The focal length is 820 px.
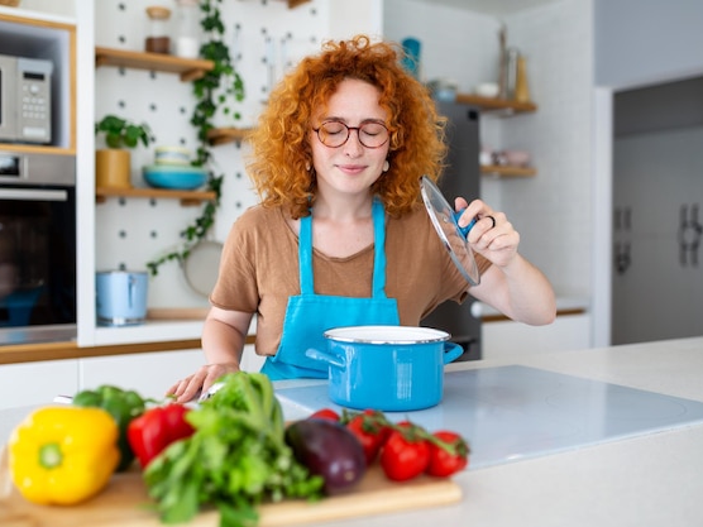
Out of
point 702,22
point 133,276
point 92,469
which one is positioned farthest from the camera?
point 702,22

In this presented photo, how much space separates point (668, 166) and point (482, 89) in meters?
2.58

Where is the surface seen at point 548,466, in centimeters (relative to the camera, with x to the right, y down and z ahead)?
(27, 27, 110)

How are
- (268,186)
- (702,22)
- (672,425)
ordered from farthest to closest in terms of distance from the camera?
(702,22) → (268,186) → (672,425)

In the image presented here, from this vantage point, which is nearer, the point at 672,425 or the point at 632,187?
the point at 672,425

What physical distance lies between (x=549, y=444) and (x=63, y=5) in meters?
2.77

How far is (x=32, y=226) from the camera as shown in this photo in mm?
2917

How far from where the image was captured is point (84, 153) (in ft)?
9.83

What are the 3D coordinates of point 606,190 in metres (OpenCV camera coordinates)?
(1.44, -0.41, 4.60)

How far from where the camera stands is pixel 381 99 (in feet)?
5.88

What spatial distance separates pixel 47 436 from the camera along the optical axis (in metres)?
0.85

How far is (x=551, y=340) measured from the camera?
4404mm

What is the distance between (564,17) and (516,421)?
3924 mm

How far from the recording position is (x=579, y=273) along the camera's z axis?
183 inches

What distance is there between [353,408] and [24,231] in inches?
76.6

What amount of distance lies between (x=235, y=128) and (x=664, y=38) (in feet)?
7.51

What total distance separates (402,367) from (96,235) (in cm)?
239

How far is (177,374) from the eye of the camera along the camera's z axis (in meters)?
3.10

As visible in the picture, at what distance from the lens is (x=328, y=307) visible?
181 cm

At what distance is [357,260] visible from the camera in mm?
1899

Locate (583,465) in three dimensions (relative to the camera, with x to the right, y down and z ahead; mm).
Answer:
(316, 276, 1112)

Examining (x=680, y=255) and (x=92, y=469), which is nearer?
(x=92, y=469)

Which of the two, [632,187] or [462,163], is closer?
[462,163]
